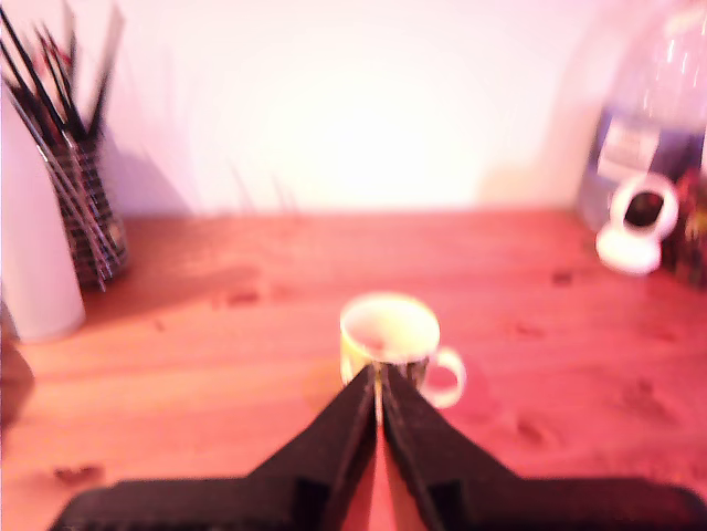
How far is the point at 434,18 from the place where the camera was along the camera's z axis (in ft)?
2.113

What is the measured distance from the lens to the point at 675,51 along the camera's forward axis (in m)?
0.659

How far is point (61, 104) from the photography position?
0.475 metres

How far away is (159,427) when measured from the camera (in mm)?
398

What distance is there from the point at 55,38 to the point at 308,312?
41.8 cm

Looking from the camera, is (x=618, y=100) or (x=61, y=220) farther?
(x=618, y=100)

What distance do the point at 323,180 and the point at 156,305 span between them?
0.312 metres

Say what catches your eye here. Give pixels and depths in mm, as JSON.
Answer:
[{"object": "coffee cup", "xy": [389, 332], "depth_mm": 457}]

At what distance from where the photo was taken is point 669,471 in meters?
0.401

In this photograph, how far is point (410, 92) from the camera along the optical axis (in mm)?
691

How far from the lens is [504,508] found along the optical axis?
0.053 metres

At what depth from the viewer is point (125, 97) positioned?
617mm

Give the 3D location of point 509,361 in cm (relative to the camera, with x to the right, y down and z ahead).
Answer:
(15.6, 9.5, 49.9)

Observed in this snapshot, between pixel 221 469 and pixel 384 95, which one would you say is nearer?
pixel 221 469

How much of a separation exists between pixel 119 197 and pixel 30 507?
17.57 inches

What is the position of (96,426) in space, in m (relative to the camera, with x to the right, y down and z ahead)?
(-0.200, 0.126, 0.395)

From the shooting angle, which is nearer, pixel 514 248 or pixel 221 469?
pixel 221 469

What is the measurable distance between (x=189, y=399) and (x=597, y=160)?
660mm
